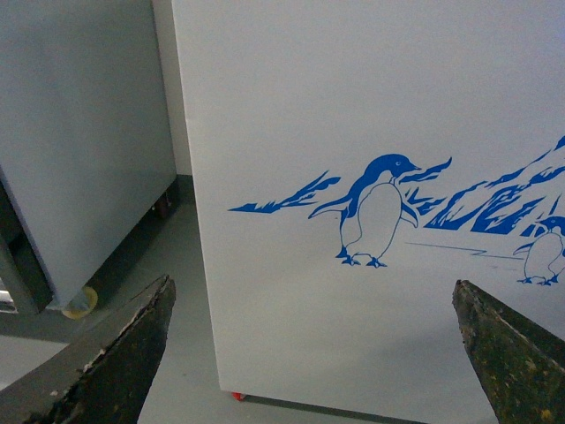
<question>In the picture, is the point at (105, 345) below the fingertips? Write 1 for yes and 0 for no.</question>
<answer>1</answer>
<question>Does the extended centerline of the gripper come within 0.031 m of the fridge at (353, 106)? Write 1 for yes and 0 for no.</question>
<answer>0</answer>
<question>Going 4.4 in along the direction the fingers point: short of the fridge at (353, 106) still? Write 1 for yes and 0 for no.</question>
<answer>1</answer>
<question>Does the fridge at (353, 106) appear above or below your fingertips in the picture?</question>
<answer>above</answer>
